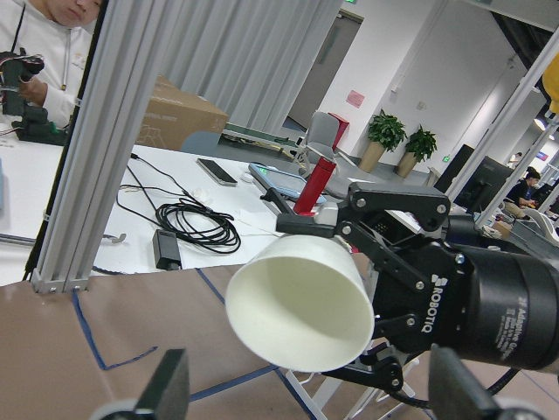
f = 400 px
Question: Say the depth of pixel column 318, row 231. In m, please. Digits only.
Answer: 0.262

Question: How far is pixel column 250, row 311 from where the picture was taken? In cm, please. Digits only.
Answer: 25.6

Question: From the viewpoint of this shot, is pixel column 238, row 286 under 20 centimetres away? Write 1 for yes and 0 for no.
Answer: 0

